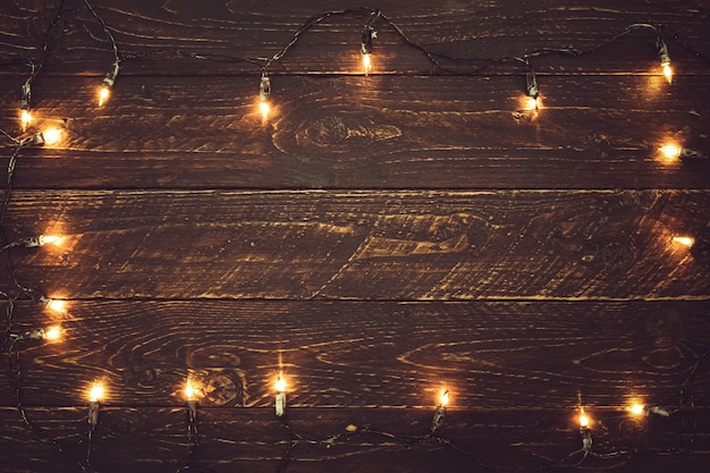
Q1. real length of the glowing light bulb at (368, 48)? I need it in cm. Use a full sentence.
A1. The physical length of the glowing light bulb at (368, 48) comes to roughly 4.5cm.

Q2. Give me the range from the camera to the glowing light bulb at (368, 48). I need it in cm. Tell me briefly.
A2. The glowing light bulb at (368, 48) sits 82.3cm from the camera.

Q3. i wonder if the glowing light bulb at (368, 48) is wider than 2.4cm
A3. no

Q4. How broad is the string light at (40, 335)? I need it in cm. Tell me briefly.
A4. Measured across, the string light at (40, 335) comes to 1.0cm.

Q5. Can you measure the string light at (40, 335) to the glowing light bulb at (368, 48)? I need it in cm. Use a full sentence.
A5. Measured in 3D, the distance from the string light at (40, 335) to the glowing light bulb at (368, 48) is 40.6cm.

